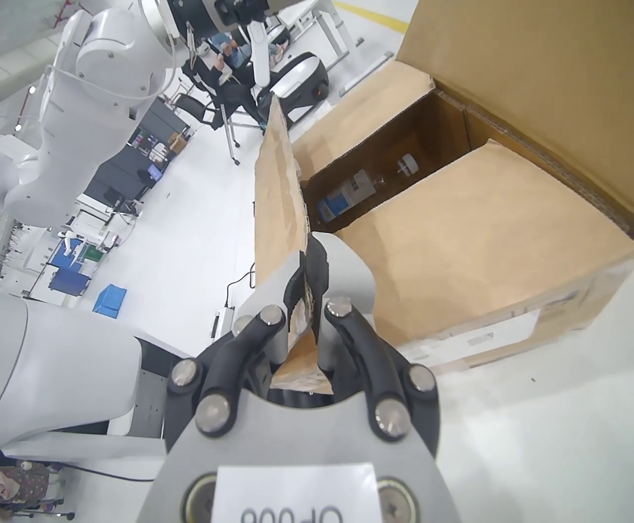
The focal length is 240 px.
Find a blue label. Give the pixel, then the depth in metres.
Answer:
(346,195), 0.316 metres

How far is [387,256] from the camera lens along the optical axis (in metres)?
0.170

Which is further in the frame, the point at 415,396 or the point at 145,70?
the point at 145,70

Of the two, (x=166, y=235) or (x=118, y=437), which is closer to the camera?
(x=118, y=437)

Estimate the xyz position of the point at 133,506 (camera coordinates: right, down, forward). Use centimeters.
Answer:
(-107.0, 155.7, 132.9)

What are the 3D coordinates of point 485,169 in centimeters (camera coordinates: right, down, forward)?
(12.1, -5.9, 15.3)

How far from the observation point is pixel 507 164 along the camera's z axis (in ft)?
0.466

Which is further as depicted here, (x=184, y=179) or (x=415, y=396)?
(x=184, y=179)

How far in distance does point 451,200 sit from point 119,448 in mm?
606

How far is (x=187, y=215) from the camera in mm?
2778

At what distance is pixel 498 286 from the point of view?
113 mm

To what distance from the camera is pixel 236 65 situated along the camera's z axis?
2.158 m

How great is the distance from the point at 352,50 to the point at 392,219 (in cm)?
267.7

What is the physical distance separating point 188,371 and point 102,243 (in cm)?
538.9

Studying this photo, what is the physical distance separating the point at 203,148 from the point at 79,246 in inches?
106.65

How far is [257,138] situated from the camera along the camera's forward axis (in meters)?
2.542

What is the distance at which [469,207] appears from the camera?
0.480ft

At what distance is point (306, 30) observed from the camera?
11.142 feet
